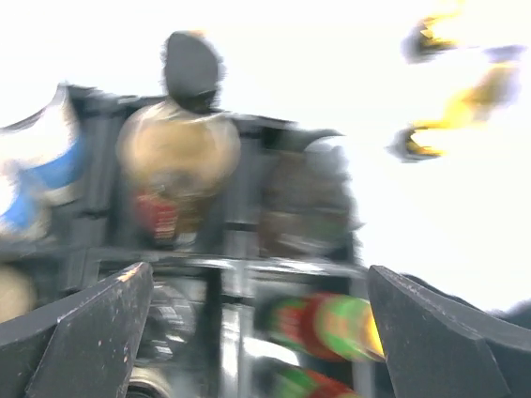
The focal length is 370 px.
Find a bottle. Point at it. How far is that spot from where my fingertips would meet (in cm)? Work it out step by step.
Where the fingertips would meet: at (259, 273), depth ≈ 14.9 cm
Bottle: at (329, 326), depth ≈ 26.1 cm
Ahead = object depth - fingertip depth = 26.1 - 14.9 = 11.2 cm
Right of the fingertips ≈ 4.9 cm
Down from the fingertips ≈ 5.1 cm
Total distance = √(ahead² + right² + down²) = √(11.2² + 4.9² + 5.1²) = 13.2 cm
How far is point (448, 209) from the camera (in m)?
0.500
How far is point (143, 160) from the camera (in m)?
0.216
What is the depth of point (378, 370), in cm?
36.8
